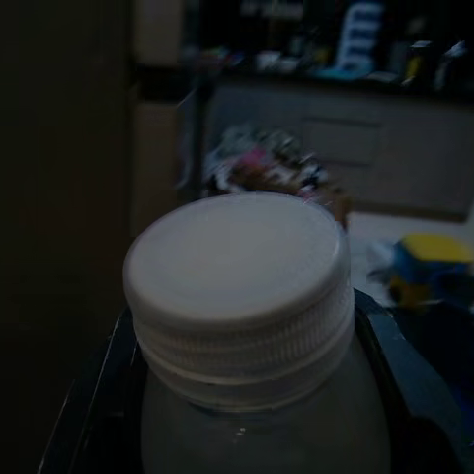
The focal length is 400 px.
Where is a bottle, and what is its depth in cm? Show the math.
Location: (262, 387)
Opposite edges: (142, 351), (352, 329)
Size in pixels = √((352 − 142)² + (351 − 329)²) = 211 px
Real size ≈ 3.5 cm
Depth = focal length × real size ÷ size in pixels = 400 × 3.5 ÷ 211 = 6.6 cm
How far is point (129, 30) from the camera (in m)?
0.43
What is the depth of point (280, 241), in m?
0.07
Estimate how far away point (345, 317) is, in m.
0.06
